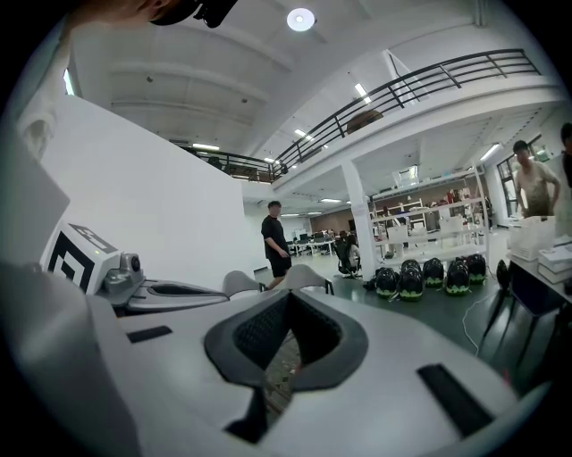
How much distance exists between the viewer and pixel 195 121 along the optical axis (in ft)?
12.741

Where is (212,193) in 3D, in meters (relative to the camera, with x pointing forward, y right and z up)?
(1.522, -0.956, 0.396)

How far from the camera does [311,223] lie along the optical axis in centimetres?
803.8

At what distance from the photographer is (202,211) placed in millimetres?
1380

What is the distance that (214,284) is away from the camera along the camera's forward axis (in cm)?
134.0

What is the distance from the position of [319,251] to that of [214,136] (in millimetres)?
7654

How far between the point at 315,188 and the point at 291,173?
51.92 inches

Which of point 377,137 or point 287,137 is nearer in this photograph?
point 377,137

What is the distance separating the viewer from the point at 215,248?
144.5 centimetres

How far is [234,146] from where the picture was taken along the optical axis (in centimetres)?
592.4

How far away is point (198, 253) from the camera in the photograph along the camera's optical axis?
49.85 inches

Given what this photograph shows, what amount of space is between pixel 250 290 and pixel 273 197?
10.249 ft

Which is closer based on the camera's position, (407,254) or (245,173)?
(407,254)

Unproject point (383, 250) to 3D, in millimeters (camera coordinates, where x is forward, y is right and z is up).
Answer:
(2693, 2154, -578)

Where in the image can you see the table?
[279, 374]

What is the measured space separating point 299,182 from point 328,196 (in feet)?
8.345

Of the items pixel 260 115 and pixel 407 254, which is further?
pixel 260 115

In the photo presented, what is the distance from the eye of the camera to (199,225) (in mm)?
1330
